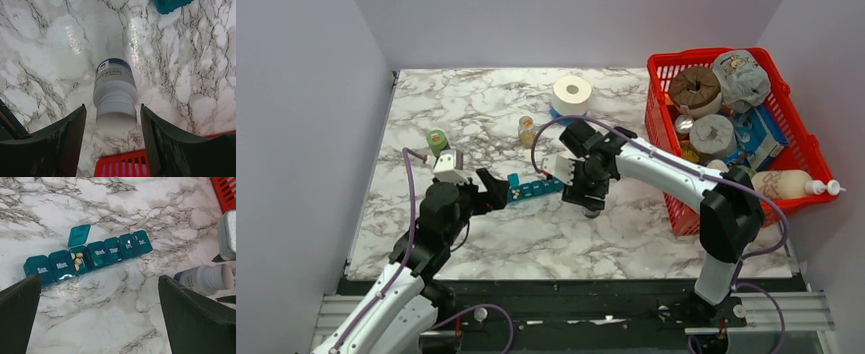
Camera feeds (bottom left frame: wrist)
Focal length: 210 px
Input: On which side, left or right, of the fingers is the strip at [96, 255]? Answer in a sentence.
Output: The side of the gripper that the strip at [96, 255] is on is the left.
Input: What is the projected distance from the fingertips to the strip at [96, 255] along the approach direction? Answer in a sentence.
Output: Only counting the approach direction, the strip at [96, 255] is forward of the fingertip plane by 11.1 cm.
